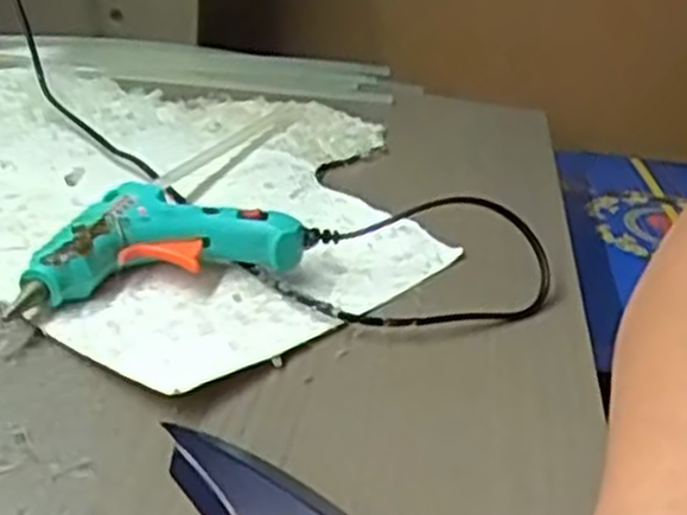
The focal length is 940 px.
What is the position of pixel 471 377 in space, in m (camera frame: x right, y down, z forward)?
(0.057, 0.054, 0.416)

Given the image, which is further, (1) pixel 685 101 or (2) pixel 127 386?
(1) pixel 685 101

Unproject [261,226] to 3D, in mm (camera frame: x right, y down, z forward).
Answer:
(-40, -15, 454)

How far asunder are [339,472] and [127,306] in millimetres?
140

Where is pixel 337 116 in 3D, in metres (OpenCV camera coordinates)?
(-0.004, -0.106, 0.706)

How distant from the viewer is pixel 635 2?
1.037 m

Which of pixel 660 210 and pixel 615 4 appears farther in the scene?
pixel 615 4

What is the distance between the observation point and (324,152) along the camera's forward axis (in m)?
0.628

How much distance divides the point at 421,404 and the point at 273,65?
1.503 ft

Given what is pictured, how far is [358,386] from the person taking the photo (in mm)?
404

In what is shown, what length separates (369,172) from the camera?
0.652 meters

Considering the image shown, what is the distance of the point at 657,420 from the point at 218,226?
246 mm

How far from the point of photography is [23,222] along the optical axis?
0.493m

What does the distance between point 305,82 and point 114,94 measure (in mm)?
161

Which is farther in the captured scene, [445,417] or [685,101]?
[685,101]

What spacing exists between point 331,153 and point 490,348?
0.234m

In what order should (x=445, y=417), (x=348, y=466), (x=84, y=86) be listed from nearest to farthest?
(x=348, y=466), (x=445, y=417), (x=84, y=86)

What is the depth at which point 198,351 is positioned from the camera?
1.303 ft

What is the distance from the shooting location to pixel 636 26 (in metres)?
1.025

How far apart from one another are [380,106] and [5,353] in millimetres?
443

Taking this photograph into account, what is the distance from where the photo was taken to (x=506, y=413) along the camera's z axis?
1.272 ft

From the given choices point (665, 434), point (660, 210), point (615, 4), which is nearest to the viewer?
point (665, 434)

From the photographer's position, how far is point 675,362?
0.292 m
